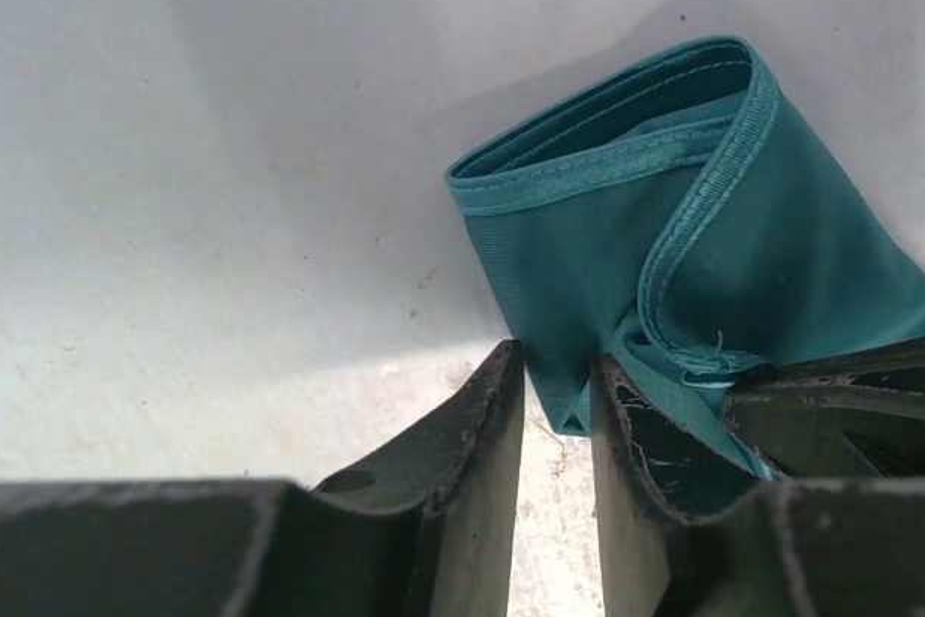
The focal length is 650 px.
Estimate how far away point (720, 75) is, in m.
0.14
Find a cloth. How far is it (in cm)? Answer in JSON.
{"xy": [689, 252], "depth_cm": 13.3}
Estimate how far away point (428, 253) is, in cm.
15.0
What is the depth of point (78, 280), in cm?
14.0
